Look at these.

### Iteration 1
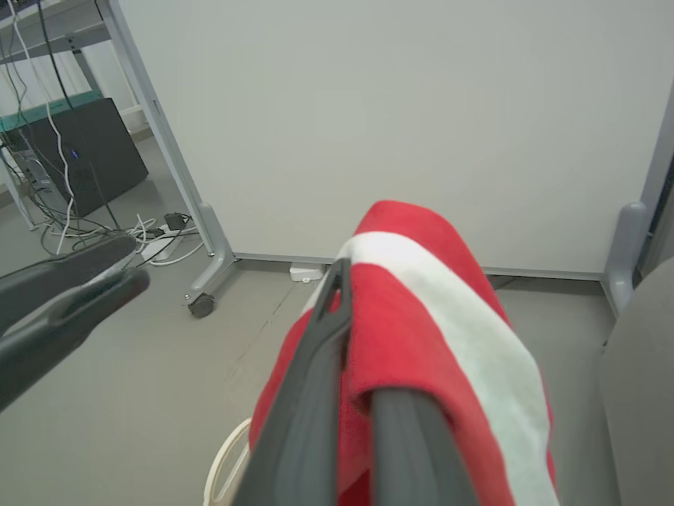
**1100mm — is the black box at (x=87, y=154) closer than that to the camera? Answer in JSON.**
{"answer": false}

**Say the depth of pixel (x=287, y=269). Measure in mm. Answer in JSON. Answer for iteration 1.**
{"answer_mm": 1013}

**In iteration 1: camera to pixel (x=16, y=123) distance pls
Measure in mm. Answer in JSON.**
{"answer_mm": 1366}


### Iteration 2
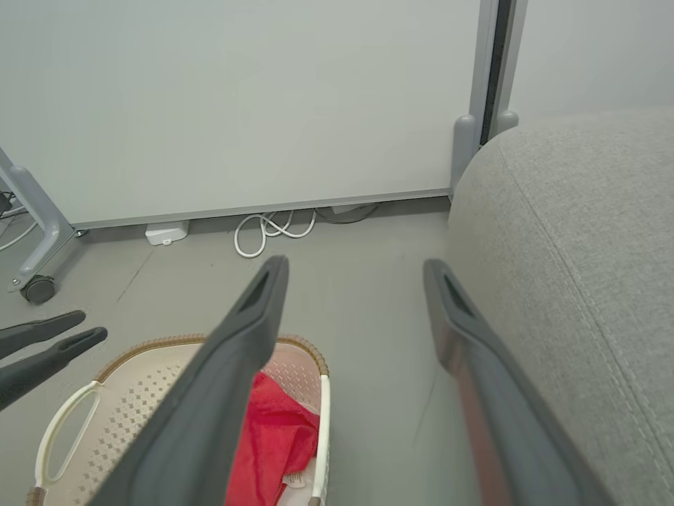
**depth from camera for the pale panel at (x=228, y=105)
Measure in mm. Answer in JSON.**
{"answer_mm": 637}

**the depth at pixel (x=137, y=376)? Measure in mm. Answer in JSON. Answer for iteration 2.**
{"answer_mm": 453}

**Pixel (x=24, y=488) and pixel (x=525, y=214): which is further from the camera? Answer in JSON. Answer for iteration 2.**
{"answer": "pixel (x=24, y=488)"}


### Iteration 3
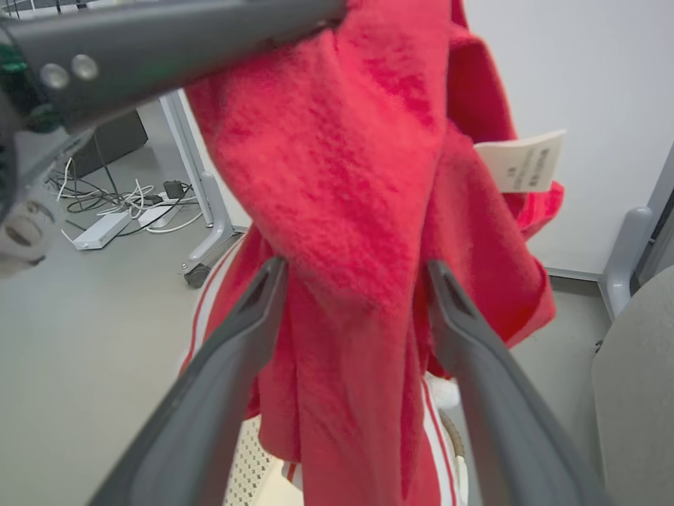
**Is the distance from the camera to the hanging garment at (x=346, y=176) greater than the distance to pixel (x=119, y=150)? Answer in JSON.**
{"answer": false}

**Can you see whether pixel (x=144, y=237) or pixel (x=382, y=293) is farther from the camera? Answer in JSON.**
{"answer": "pixel (x=144, y=237)"}


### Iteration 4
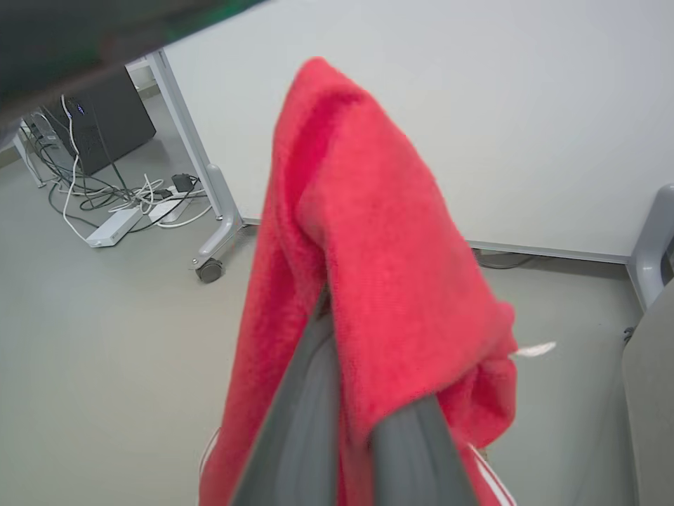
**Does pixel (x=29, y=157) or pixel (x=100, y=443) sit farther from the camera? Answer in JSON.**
{"answer": "pixel (x=29, y=157)"}

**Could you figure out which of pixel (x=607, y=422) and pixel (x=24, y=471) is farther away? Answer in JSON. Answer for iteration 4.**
{"answer": "pixel (x=24, y=471)"}

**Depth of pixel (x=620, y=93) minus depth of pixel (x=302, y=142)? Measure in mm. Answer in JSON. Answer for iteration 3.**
{"answer_mm": 386}

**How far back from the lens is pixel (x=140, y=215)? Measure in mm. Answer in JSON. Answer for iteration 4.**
{"answer_mm": 1246}

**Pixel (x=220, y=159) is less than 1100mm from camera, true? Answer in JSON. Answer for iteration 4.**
{"answer": true}

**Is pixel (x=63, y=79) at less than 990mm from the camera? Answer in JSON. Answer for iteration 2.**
{"answer": true}

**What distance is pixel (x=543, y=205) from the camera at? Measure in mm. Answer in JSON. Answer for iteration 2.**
{"answer_mm": 261}

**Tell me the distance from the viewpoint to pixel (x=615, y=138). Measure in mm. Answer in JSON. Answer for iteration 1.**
{"answer_mm": 506}

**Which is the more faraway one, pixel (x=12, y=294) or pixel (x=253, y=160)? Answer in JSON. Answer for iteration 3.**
{"answer": "pixel (x=12, y=294)"}

